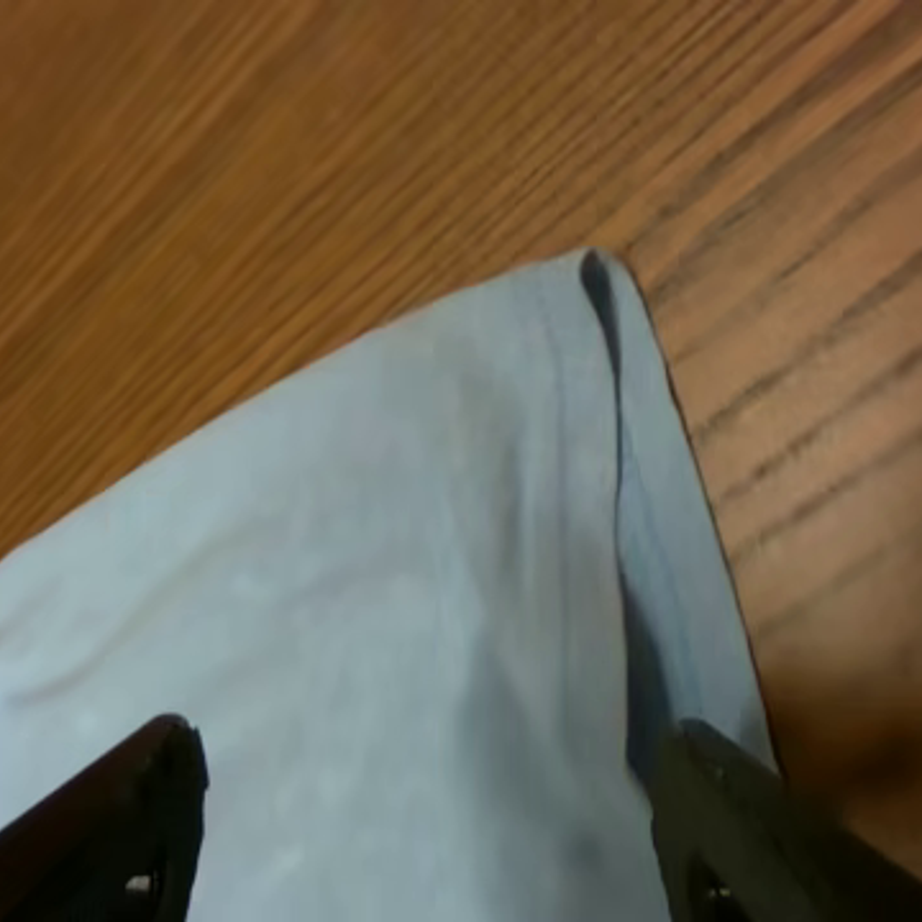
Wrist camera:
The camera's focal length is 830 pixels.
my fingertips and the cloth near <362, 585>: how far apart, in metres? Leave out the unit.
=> 0.070
